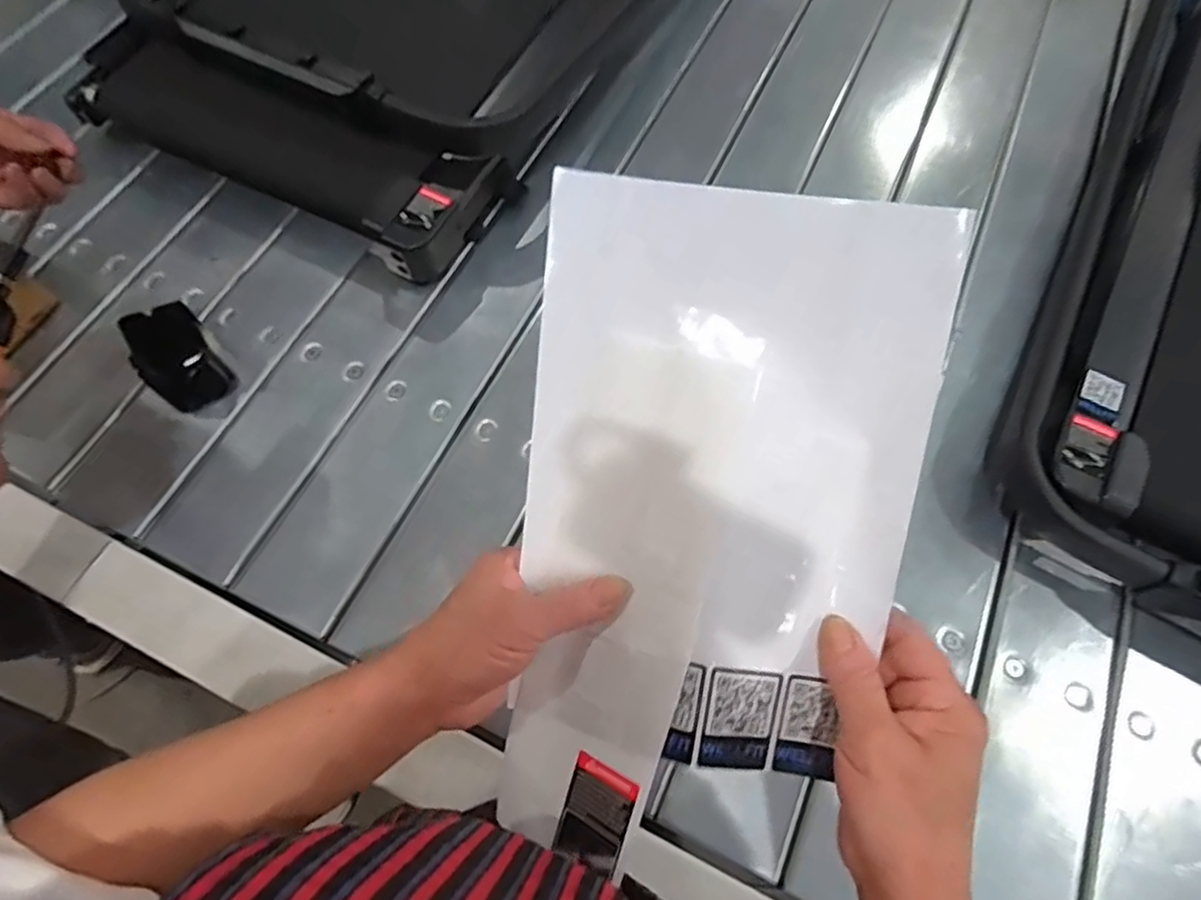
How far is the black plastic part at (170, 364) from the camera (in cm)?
60.8
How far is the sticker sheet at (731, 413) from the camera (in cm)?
29.2
